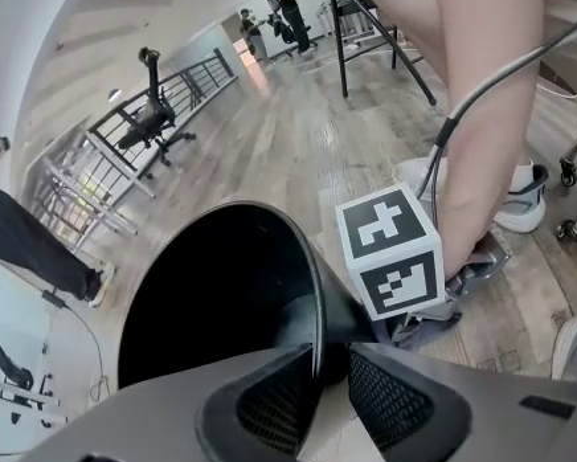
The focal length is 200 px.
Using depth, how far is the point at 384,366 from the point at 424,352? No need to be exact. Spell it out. twenty-two centimetres
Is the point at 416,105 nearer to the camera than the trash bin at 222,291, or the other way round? the trash bin at 222,291
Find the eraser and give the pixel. not visible
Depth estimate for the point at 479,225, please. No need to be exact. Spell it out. eleven centimetres
